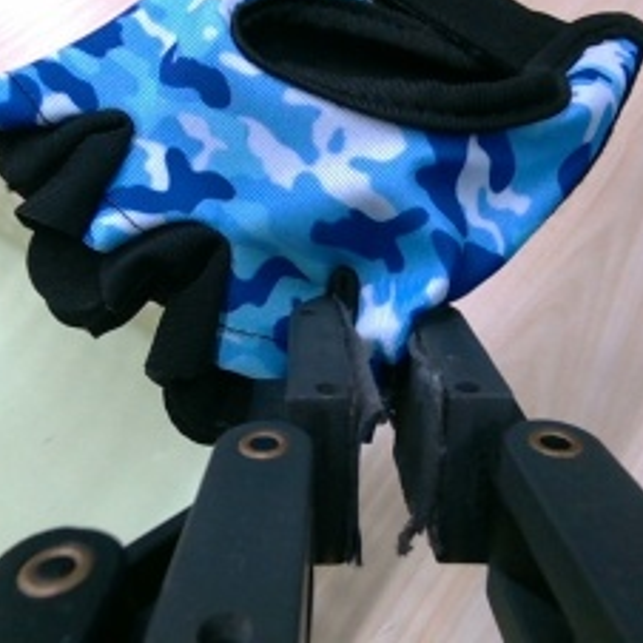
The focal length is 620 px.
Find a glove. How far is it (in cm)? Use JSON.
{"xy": [322, 118], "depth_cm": 8.6}
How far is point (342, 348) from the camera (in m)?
0.080
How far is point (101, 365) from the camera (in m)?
0.247
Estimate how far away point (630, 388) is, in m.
0.232
